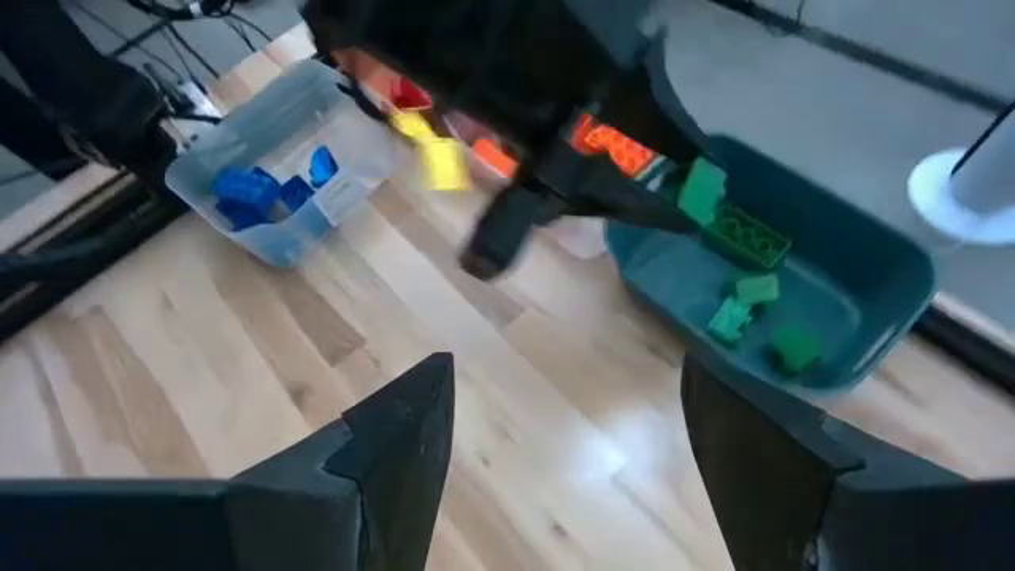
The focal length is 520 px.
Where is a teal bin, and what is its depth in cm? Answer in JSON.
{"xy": [854, 272], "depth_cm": 40.1}
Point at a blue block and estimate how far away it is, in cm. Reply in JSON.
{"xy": [322, 160], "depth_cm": 53.4}
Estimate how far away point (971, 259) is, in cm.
128.4
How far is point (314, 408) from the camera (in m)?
0.450
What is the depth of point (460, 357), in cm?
45.1
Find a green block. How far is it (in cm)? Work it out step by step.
Pixel: (727, 324)
Endpoints: (718, 340), (740, 303)
Apparent size = √((740 − 718)² + (340 − 303)²) = 43 px
True size ≈ 3.3 cm
Depth = focal length × true size ÷ apparent size = 520 × 3.3 ÷ 43 = 39.9 cm
